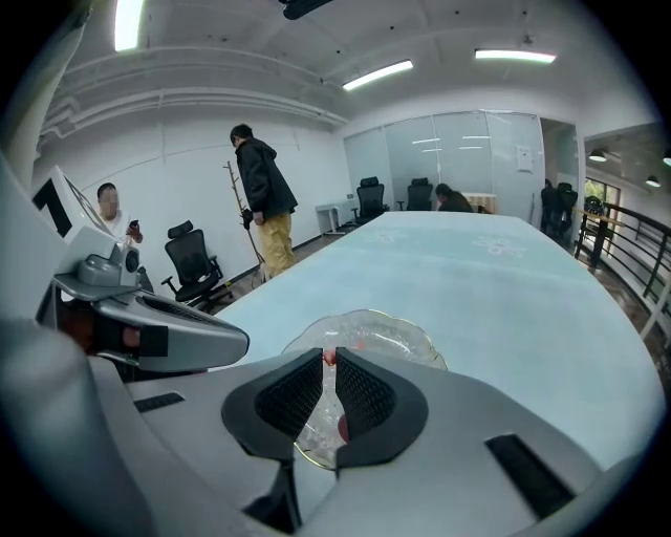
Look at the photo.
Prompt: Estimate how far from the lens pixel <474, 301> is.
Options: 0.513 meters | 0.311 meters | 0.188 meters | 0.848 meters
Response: 0.188 meters

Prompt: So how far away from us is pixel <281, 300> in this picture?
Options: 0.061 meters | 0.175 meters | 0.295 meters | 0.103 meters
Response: 0.295 meters

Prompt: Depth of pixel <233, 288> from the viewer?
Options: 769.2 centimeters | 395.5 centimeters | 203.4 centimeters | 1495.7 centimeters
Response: 203.4 centimeters

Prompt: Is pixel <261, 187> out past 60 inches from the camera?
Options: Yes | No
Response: No

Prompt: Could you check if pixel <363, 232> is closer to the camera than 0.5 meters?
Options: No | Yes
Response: No

